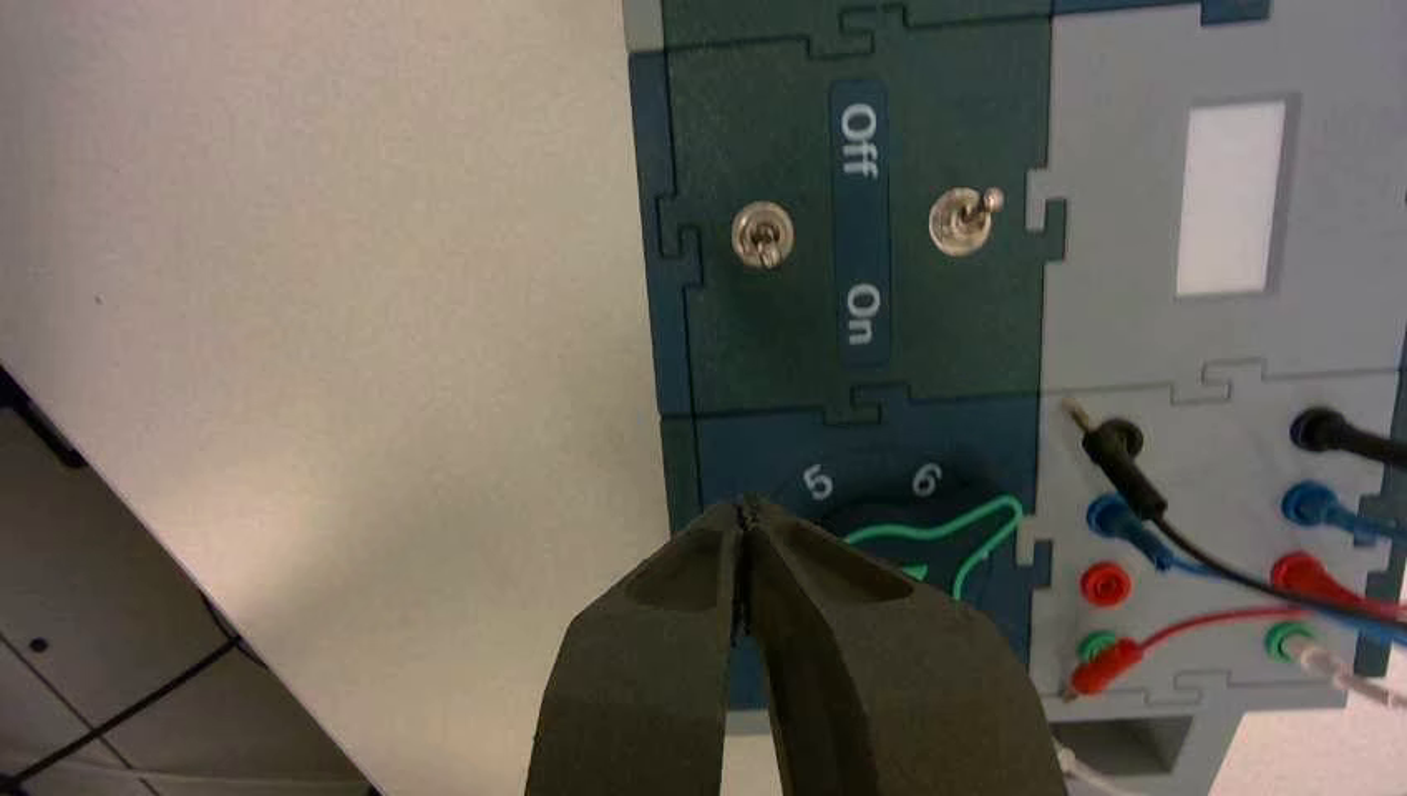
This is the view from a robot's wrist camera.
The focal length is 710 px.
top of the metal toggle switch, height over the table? Its top is 3.4 in up.
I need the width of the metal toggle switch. About 0.7 in.
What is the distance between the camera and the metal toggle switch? 7.5 in.
